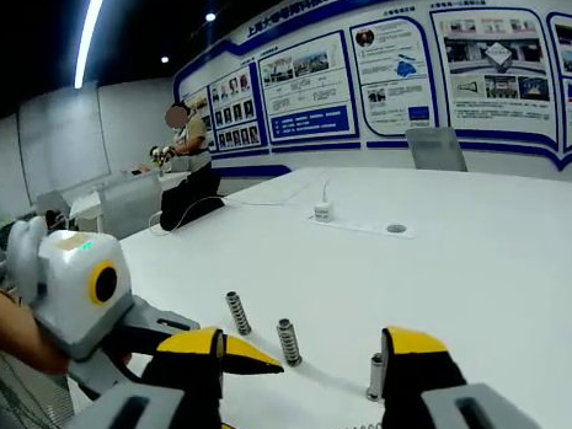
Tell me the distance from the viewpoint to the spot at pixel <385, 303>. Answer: 29.5 cm
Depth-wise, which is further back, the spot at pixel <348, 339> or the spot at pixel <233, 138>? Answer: the spot at pixel <233, 138>
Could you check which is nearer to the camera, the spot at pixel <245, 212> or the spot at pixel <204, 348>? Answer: the spot at pixel <204, 348>
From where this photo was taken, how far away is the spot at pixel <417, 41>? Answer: 154.2 cm
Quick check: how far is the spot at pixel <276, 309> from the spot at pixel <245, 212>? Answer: 46.8 cm
